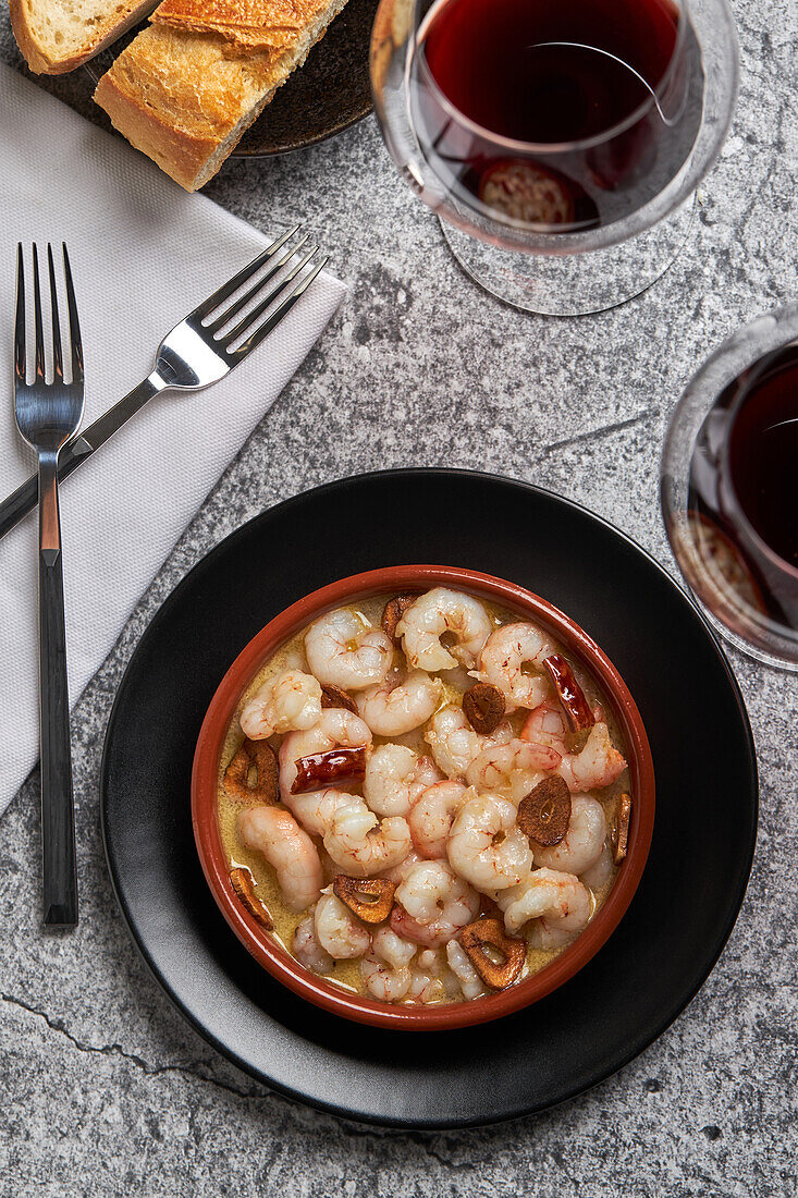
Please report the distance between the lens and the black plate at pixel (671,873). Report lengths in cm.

48.3

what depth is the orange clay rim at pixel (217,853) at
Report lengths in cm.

46.6

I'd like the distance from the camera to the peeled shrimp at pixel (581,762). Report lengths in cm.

45.9

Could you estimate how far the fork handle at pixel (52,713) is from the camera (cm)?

49.7

